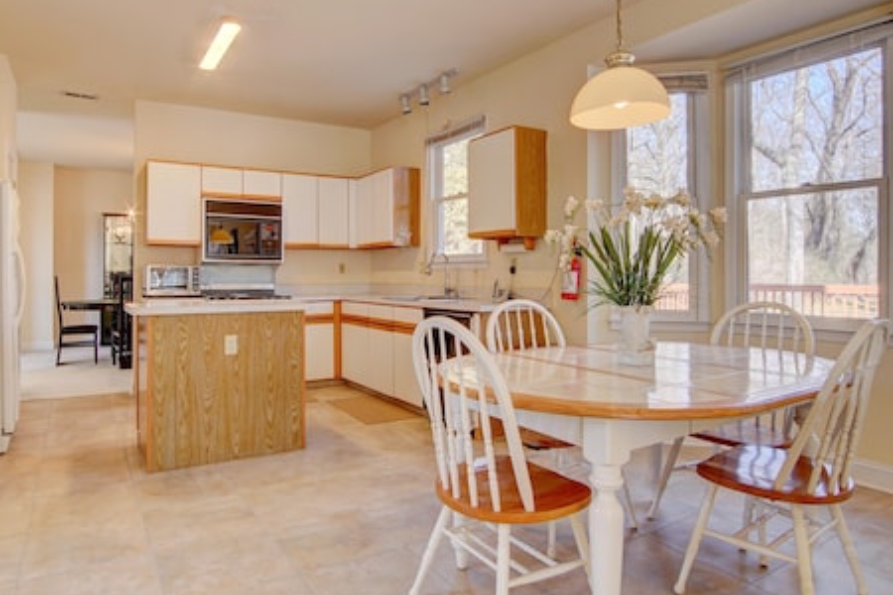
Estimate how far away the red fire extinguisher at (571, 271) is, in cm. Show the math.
Edges: (575, 247), (569, 301)
Actual size ≈ 33.5 cm
Size in the image = sqrt((575 - 569)^2 + (301 - 247)^2) = 54 px
Focal length ≈ 620 px
Depth = focal length * actual size / size in the image = 620 * 33.5 / 54 = 384.6 cm
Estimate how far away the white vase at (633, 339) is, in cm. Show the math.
Edges: (635, 306), (635, 365)
Actual size ≈ 21.5 cm
Size in the image = 365 - 306 = 59 px
Depth = focal length * actual size / size in the image = 620 * 21.5 / 59 = 225.9 cm
